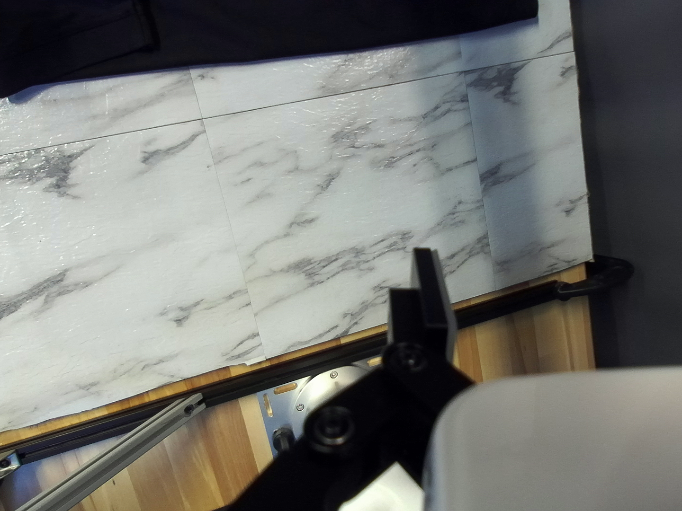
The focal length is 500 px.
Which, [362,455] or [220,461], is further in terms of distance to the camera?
[220,461]

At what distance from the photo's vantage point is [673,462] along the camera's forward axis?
0.06 meters

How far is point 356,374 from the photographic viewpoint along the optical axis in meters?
0.58

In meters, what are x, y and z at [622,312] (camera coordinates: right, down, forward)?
(0.399, 0.080, 0.688)

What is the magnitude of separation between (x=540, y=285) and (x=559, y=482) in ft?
2.11

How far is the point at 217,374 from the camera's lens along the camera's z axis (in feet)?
1.88

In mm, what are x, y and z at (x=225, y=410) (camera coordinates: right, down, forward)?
(-134, 181, 588)

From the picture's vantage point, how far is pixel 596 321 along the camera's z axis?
2.300 feet

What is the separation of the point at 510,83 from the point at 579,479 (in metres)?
0.61

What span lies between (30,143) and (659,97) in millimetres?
670

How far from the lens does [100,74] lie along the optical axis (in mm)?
494

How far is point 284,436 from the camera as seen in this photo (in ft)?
1.97

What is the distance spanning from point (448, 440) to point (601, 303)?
0.72 meters

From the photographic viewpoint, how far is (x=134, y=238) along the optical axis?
530mm

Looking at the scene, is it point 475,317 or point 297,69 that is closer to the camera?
point 297,69

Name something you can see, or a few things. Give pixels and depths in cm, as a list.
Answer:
- t-shirt (304, 29): 52.8 cm

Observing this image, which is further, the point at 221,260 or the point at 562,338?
the point at 562,338

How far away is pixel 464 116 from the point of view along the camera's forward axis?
1.946 feet
